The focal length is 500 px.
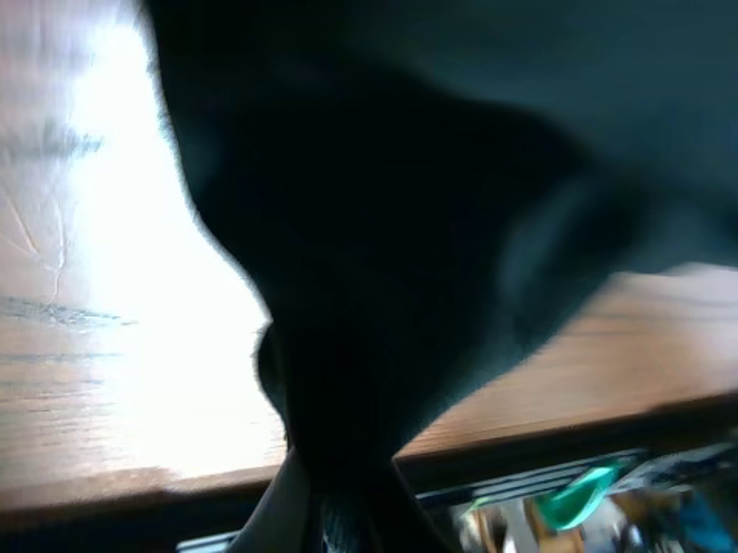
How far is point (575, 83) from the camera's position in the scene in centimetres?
12.0

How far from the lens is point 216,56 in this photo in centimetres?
8.9

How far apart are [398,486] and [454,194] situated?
3.24 inches

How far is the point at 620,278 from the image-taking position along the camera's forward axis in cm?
19.6

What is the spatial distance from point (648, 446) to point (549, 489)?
72 millimetres

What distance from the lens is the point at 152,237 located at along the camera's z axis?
0.116m

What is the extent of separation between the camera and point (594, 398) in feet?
0.990

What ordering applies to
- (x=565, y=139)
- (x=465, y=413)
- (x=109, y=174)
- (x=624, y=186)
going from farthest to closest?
(x=465, y=413) → (x=624, y=186) → (x=565, y=139) → (x=109, y=174)

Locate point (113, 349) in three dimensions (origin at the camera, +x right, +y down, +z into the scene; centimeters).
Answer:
(-7.4, 2.1, 14.0)

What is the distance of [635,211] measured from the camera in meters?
0.165

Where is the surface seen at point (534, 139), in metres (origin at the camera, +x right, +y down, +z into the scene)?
(0.041, -0.035, 0.129)

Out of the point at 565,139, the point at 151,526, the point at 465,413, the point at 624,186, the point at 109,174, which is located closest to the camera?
the point at 109,174

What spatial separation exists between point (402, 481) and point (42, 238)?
0.305 feet

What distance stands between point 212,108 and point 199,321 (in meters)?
0.069

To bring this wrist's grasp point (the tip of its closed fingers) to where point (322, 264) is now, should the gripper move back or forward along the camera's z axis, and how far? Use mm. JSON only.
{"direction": "forward", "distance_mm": 39}

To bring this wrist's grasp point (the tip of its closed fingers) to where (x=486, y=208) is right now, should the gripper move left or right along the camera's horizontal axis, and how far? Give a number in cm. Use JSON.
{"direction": "right", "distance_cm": 3.9}

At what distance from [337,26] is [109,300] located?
0.088 meters

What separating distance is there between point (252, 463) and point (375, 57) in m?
0.188

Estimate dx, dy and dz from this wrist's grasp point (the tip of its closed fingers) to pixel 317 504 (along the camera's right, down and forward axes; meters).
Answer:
(0.000, -0.003, -0.028)

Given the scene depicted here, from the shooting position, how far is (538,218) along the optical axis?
0.153 m

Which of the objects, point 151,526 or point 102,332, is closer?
point 102,332

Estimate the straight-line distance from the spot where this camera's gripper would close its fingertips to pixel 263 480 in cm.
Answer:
17.0

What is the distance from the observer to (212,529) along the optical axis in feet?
0.750

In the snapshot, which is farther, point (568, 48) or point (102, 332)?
point (102, 332)

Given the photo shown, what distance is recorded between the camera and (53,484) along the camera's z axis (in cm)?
18.6

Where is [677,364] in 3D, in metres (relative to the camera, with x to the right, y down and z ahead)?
(0.179, 0.052, 0.300)

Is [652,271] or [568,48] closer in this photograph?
[568,48]
